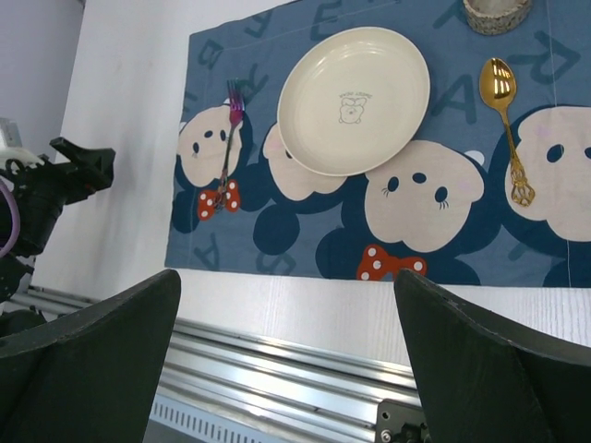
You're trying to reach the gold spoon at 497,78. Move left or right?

Right

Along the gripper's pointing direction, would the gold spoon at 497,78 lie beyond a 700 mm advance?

Nope

